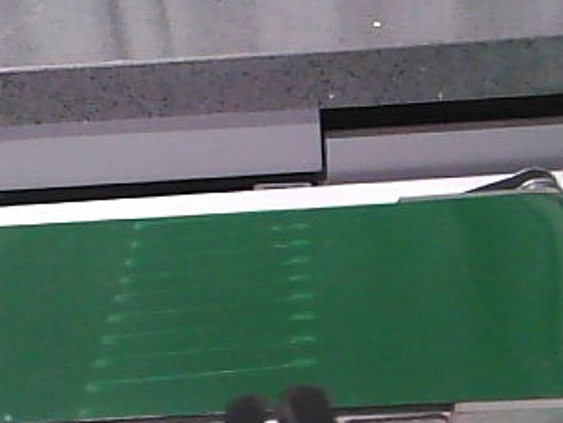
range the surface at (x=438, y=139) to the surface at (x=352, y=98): 7 centimeters
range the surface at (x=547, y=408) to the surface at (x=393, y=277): 9 centimeters
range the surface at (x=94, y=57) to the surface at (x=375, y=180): 20 centimeters
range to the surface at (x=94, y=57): 59 centimeters
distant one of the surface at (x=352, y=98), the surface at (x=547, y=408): the surface at (x=352, y=98)
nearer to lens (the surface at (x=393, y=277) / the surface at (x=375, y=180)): the surface at (x=393, y=277)
